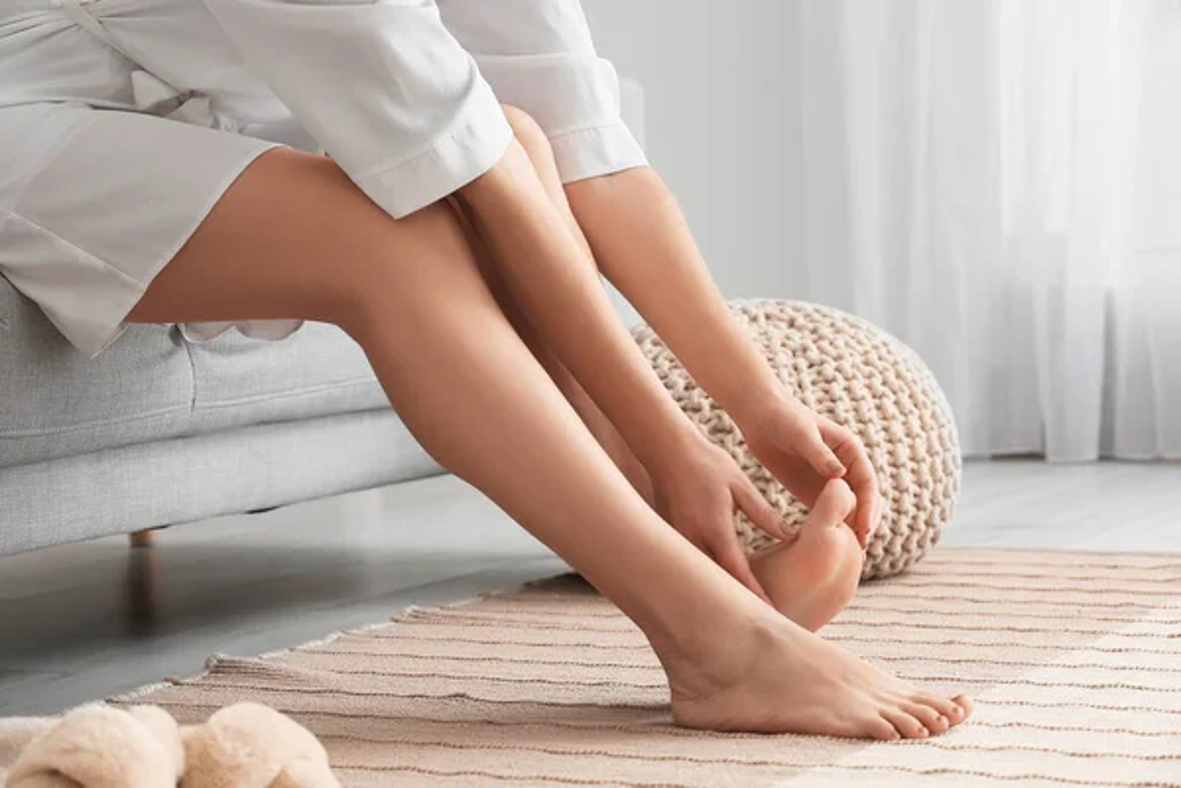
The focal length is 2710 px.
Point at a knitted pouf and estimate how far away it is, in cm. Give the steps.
Location: (851, 400)
Opposite edges: (638, 329), (953, 503)
Span in the image = sqrt((953 - 638)^2 + (503 - 329)^2) = 360 px
Real span ≈ 47.0 cm
Distance from the camera = focal length * real span / span in the image = 2710 * 47.0 / 360 = 353.8 cm
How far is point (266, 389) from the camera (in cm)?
340.6
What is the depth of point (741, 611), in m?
2.52
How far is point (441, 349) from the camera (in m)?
2.50
